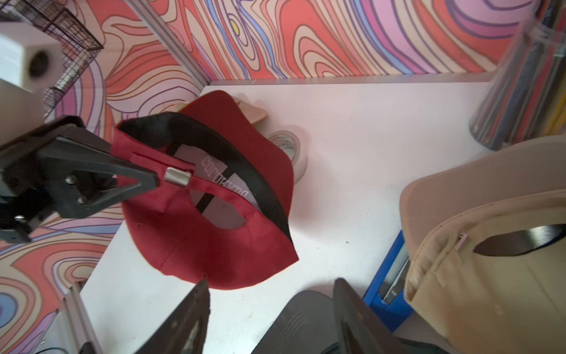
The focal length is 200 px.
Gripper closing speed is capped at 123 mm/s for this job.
Operator: Could you estimate how far the silver buckle at (177,178) is from the camera? No need to be exact.
Robot: About 20 centimetres.
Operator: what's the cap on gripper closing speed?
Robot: Gripper closing speed is capped at 123 mm/s.
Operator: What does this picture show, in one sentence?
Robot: A black and white robot gripper holds a red cap above a white table, with a beige cap off to the right.
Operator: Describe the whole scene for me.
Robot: A robot gripper on the left is holding a red cap by its back strap over a white table. A beige cap is on the right, near a clear holder of pens or pencils and something blue, and two dark fingertips show at the bottom edge. The backdrop is a swirly pattern in pink, orange and purple, with a wire basket at top left.
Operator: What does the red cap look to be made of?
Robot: Woven fabric, probably cotton.
